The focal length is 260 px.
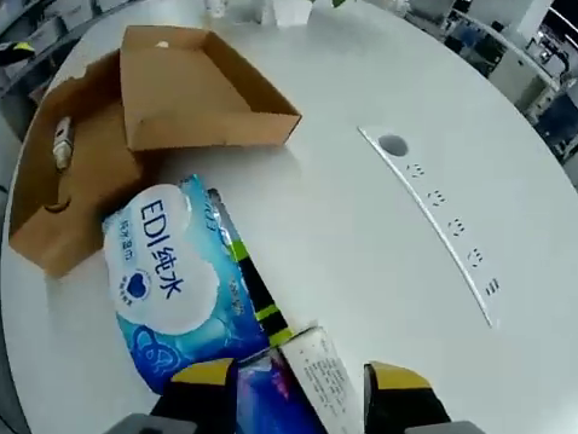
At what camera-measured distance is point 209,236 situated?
0.573 ft

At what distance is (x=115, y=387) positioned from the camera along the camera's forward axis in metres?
0.149

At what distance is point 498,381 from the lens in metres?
0.162

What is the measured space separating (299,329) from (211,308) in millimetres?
87

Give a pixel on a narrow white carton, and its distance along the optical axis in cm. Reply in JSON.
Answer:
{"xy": [325, 386], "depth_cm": 11.7}

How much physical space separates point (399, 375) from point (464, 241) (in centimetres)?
22.6

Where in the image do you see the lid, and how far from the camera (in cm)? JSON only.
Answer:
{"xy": [204, 90], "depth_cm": 27.8}

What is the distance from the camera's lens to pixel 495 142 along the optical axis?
348 mm

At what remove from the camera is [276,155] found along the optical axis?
0.275 m

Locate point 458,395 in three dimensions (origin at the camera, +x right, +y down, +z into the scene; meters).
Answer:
(0.164, 0.168, 0.159)

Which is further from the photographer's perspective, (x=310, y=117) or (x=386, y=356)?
(x=310, y=117)

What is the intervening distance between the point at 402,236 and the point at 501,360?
0.192 metres

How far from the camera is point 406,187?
26.7cm

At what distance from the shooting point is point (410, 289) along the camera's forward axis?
21.2 cm

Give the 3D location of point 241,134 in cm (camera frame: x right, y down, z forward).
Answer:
(-4.2, -7.3, 21.4)

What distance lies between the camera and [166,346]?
12.6 centimetres

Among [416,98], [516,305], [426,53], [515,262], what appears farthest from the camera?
[426,53]

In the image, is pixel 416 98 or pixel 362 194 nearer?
pixel 362 194

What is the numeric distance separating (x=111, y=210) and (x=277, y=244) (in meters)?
0.155
